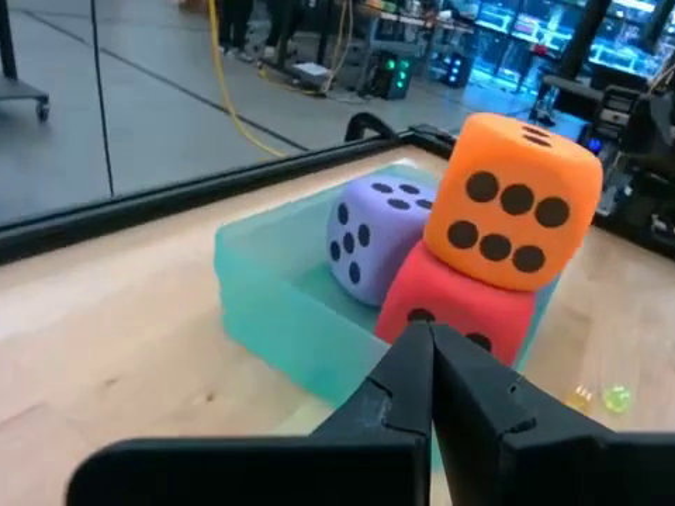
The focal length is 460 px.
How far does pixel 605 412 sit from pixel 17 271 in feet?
1.326

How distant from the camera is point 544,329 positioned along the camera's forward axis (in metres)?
0.379

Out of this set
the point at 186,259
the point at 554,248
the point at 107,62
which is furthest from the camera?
the point at 107,62

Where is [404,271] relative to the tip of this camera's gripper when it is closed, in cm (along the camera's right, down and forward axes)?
(1.7, -0.9, 14.8)

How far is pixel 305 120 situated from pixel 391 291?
137.73 inches

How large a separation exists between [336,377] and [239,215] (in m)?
0.215

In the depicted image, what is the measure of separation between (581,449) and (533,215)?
8.17 inches

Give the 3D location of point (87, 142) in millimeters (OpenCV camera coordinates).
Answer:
(-1271, -566, 2470)

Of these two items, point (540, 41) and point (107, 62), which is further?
point (540, 41)

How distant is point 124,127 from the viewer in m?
2.669

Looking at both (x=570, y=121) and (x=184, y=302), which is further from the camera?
(x=570, y=121)

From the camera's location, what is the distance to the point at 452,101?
503.7 cm

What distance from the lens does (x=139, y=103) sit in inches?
120.18

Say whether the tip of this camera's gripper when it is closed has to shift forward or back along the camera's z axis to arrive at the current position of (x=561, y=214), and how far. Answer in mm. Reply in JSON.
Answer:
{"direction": "forward", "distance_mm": 113}

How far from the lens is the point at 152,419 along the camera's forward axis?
237 mm

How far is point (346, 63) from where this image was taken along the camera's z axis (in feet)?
15.479

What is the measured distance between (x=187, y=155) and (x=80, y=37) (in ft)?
7.904

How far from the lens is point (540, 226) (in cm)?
22.6

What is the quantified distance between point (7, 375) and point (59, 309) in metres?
0.053

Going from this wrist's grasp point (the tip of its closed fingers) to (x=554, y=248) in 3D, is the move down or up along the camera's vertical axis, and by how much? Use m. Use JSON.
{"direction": "up", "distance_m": 0.023}

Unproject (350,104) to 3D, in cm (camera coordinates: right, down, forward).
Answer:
(13.4, -139.0, 429.0)

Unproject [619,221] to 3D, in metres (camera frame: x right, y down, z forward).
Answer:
(0.408, -0.046, 0.619)

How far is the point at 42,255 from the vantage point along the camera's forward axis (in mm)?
325

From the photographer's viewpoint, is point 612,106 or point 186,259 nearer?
point 186,259

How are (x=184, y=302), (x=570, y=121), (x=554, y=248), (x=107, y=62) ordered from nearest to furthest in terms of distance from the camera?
(x=554, y=248) → (x=184, y=302) → (x=570, y=121) → (x=107, y=62)

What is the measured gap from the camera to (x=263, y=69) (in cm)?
456.7

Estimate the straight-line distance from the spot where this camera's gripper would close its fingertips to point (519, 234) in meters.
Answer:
0.147
